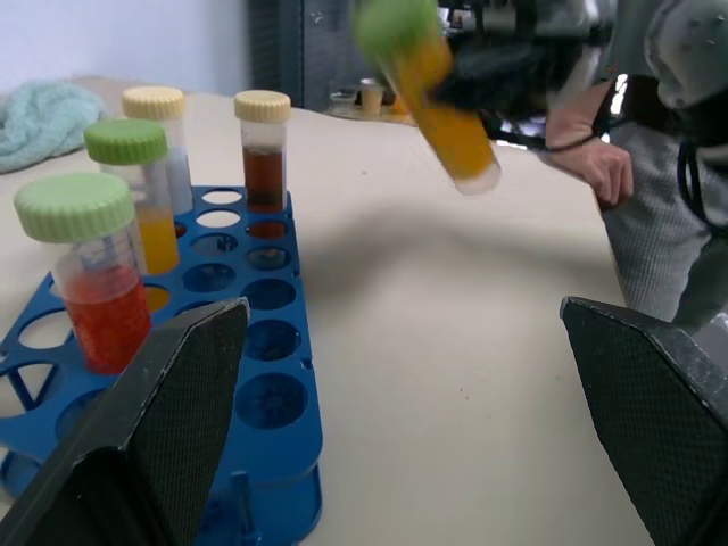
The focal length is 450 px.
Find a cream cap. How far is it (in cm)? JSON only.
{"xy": [258, 107], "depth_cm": 26.4}
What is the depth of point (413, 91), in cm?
19.5
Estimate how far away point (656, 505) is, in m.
0.069
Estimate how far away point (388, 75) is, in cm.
19.0
